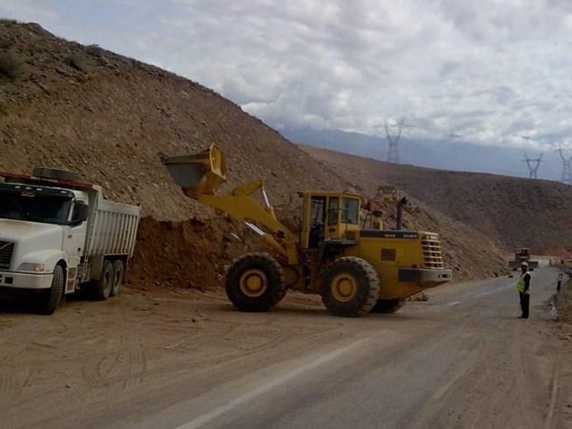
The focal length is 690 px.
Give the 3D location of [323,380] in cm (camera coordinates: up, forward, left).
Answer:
(-225, 925, -51)

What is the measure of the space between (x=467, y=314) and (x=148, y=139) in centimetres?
1922

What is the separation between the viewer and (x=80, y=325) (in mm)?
13271

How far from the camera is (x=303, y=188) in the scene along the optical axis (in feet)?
141

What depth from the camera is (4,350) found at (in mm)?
10420

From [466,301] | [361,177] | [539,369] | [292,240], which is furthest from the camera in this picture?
[361,177]

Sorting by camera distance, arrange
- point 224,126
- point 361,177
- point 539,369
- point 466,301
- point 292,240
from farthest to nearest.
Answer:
point 361,177 > point 224,126 > point 466,301 > point 292,240 > point 539,369

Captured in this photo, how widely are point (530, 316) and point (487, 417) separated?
12641 mm

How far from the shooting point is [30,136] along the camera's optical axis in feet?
84.1

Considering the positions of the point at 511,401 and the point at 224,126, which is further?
the point at 224,126

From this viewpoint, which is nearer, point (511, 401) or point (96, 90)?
point (511, 401)

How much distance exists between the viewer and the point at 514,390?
9.27 metres

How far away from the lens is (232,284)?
17.5 metres

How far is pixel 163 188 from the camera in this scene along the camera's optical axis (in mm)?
29073

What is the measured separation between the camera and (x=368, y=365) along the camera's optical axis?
10.5m

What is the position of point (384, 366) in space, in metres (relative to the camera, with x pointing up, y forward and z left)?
(-2.33, 10.46, -1.50)

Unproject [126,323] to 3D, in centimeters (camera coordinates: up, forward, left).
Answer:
(-221, 1391, 324)

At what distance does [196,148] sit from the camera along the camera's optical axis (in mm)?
36870

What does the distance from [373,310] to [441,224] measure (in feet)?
126

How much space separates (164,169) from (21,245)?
17697 millimetres

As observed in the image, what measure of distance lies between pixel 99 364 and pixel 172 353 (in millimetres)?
1408

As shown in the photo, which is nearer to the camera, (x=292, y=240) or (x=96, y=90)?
(x=292, y=240)

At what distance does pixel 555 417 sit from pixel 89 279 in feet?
38.8
